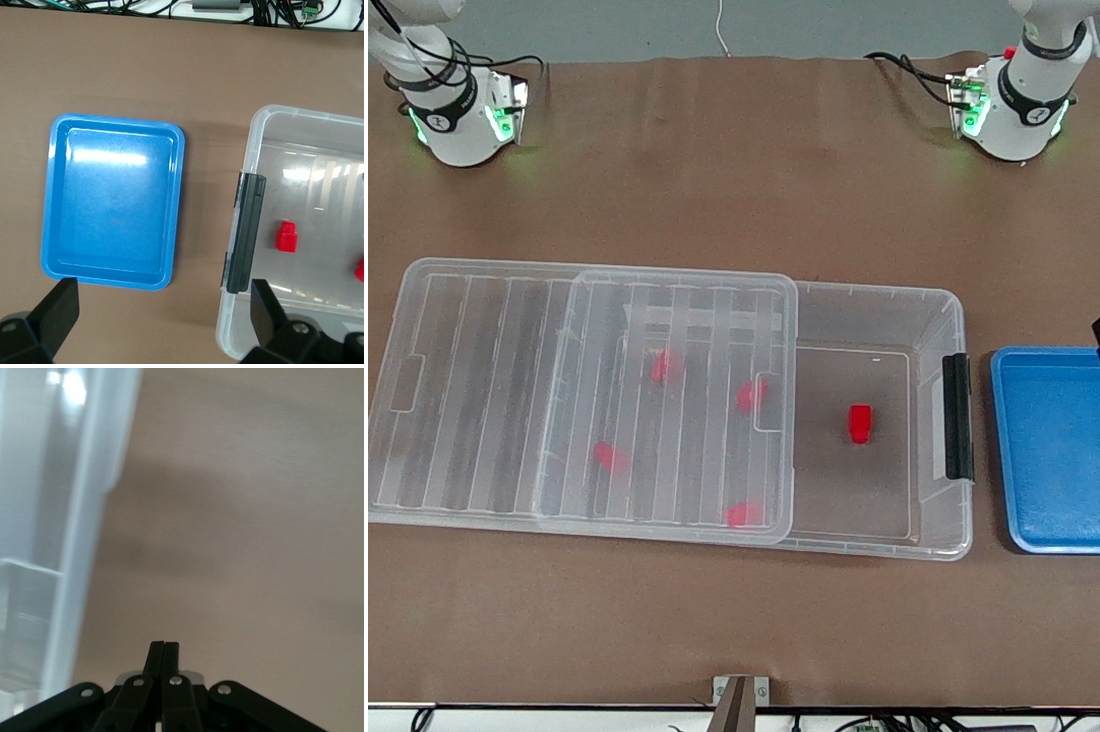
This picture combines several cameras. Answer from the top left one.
### Give your best guess for how wide the red block located at (x=286, y=237) is.
3.9cm.

### how big is the red block located at (x=286, y=237) lengthwise
6.0cm.

### Would you mind estimating how wide the tray located at (x=116, y=200) is?
26.7cm.

### how far apart the red block located at (x=286, y=237) and the tray located at (x=116, y=200)
34.4cm.

